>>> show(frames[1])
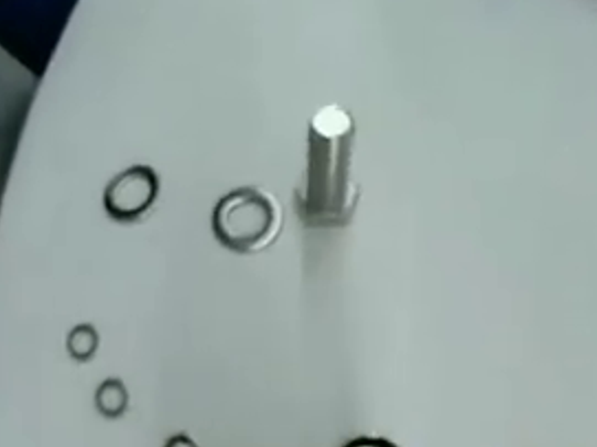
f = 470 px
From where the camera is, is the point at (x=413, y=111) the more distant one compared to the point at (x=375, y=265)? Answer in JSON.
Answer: {"estimate": true}
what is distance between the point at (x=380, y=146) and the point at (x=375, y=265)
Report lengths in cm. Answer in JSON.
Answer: {"estimate_cm": 7.3}
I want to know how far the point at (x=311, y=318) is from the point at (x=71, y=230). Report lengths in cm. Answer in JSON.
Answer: {"estimate_cm": 14.4}
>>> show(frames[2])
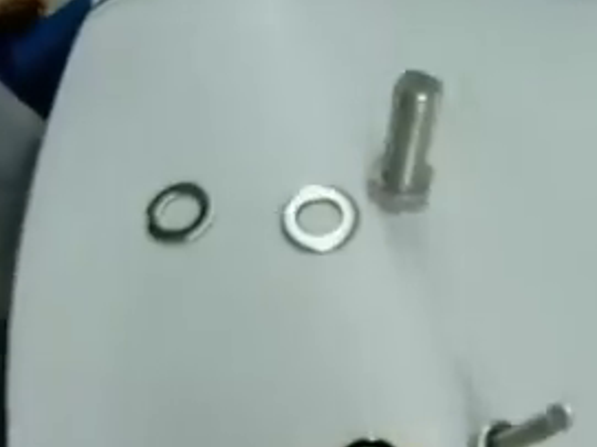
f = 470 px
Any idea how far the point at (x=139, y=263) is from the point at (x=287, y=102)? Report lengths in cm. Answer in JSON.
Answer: {"estimate_cm": 12.5}
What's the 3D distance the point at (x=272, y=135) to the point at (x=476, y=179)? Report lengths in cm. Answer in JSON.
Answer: {"estimate_cm": 11.2}
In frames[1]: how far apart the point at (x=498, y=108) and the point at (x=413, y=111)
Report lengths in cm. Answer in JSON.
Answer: {"estimate_cm": 5.9}
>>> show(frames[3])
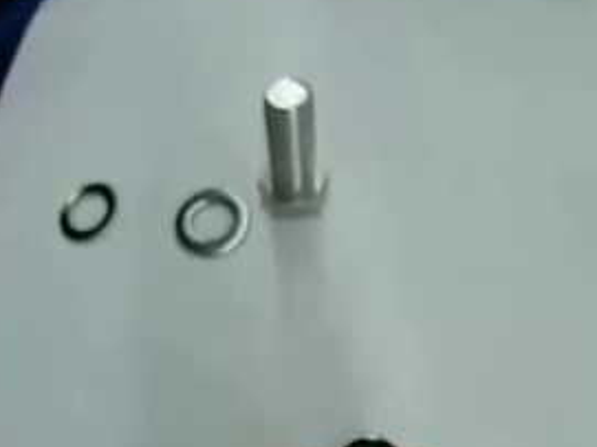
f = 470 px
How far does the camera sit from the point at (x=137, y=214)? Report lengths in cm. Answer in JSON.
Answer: {"estimate_cm": 22.6}
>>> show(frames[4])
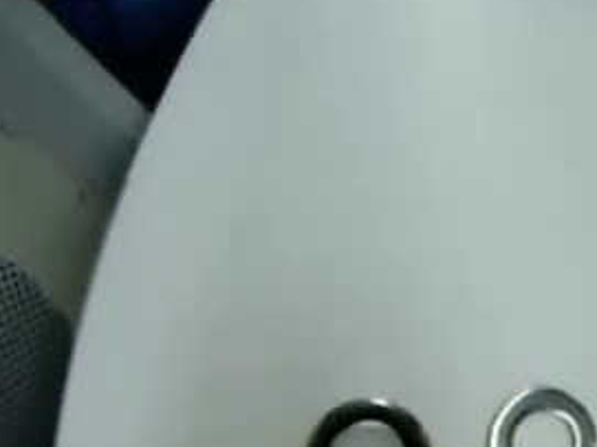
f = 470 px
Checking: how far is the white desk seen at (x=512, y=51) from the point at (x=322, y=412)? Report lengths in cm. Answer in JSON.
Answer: {"estimate_cm": 18.9}
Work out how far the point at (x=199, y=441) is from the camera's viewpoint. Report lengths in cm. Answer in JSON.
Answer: {"estimate_cm": 13.3}
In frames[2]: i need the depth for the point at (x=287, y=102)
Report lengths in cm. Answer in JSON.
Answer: {"estimate_cm": 26.8}
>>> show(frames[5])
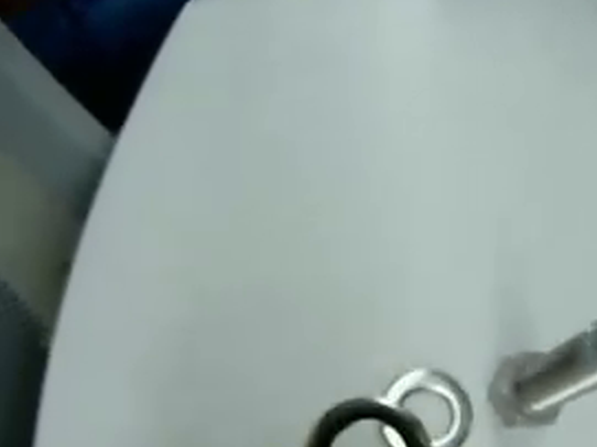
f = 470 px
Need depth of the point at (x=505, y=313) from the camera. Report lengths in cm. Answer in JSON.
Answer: {"estimate_cm": 18.1}
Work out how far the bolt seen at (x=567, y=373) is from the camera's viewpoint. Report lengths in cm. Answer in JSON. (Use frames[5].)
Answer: {"estimate_cm": 11.8}
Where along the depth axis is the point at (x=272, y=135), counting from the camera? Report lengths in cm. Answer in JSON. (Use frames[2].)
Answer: {"estimate_cm": 25.3}
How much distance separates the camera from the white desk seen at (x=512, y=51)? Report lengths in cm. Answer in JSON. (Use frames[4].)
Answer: {"estimate_cm": 20.4}
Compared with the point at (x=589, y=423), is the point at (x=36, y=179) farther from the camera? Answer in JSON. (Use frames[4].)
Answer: {"estimate": true}
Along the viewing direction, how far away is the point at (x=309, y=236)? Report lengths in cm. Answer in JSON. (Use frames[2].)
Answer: {"estimate_cm": 21.2}
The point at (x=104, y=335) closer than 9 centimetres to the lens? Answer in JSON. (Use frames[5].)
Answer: {"estimate": false}
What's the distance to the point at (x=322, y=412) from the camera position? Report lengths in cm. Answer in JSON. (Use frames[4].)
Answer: {"estimate_cm": 13.3}
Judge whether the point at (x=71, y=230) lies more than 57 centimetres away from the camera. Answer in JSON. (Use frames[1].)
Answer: {"estimate": false}
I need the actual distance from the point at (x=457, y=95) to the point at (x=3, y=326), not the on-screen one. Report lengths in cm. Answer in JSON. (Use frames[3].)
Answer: {"estimate_cm": 28.1}
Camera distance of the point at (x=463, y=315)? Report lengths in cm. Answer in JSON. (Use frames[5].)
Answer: {"estimate_cm": 18.2}
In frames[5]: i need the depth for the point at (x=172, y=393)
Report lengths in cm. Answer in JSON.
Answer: {"estimate_cm": 17.3}
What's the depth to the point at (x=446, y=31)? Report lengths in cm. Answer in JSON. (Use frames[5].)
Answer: {"estimate_cm": 28.0}
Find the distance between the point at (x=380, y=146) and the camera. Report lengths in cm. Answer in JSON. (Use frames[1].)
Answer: {"estimate_cm": 26.2}
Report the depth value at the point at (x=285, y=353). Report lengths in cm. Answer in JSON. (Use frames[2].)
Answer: {"estimate_cm": 18.3}
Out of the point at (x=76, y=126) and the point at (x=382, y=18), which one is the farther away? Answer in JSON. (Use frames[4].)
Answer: {"estimate": "point at (x=382, y=18)"}
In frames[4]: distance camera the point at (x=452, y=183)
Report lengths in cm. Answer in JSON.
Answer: {"estimate_cm": 16.8}
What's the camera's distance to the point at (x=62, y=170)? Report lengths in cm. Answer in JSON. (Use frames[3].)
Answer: {"estimate_cm": 24.6}
